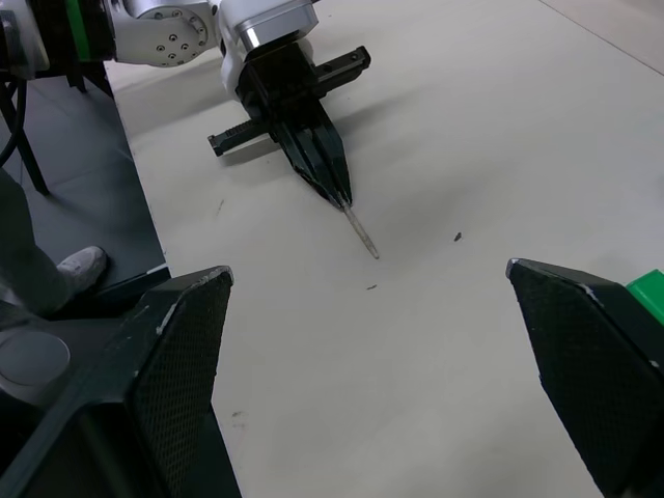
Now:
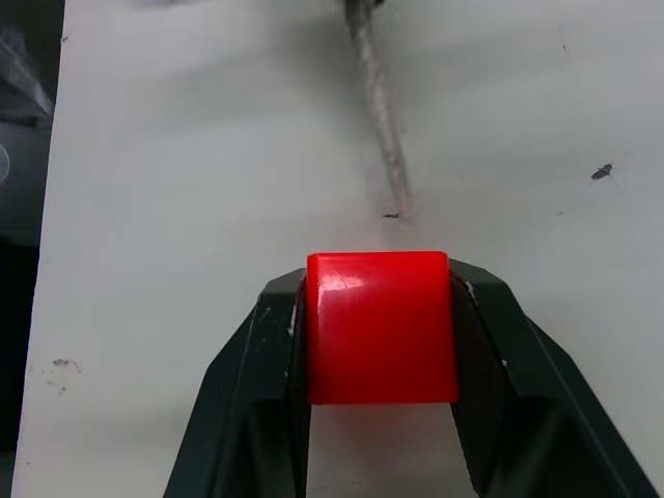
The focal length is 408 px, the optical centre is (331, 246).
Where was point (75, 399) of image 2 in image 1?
[249, 430]
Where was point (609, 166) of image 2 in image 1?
[460, 234]
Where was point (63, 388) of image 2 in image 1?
[240, 427]
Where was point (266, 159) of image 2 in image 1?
[298, 280]
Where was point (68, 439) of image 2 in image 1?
[254, 450]
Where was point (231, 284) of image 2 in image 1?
[306, 346]
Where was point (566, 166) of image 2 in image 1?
[442, 238]
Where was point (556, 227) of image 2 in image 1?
[447, 268]
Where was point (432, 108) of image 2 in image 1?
[370, 231]
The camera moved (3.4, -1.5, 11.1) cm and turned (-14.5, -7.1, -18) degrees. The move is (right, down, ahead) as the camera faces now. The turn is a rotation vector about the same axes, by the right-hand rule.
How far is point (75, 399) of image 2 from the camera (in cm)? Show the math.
In image 1: (249, 430)
Lens distortion: small
Corrected for the turn = (249, 430) rotated by (14.5, 7.1, 18) degrees = (271, 292)
Shift in x = 271 - 75 = 196 px
Pixels from centre = 271 - 331 = -60 px
Depth = (focal length * move right - pixels from centre * move ahead) / shift = (408 * 3.4 - (-60) * 11.1) / 196 = (1387.2 - (-666)) / 196 = 2053.2 / 196 = 10.5 cm
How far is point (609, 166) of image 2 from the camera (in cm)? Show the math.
In image 1: (460, 234)
Lens distortion: small
Corrected for the turn = (460, 234) rotated by (14.5, 7.1, 18) degrees = (536, 179)
Shift in x = 536 - 609 = -73 px
Pixels from centre = 536 - 331 = 205 px
Depth = (focal length * move right - pixels from centre * move ahead) / shift = (408 * 3.4 - 205 * 11.1) / (-73) = (1387.2 - 2275.5) / (-73) = -888.3 / (-73) = 12.2 cm
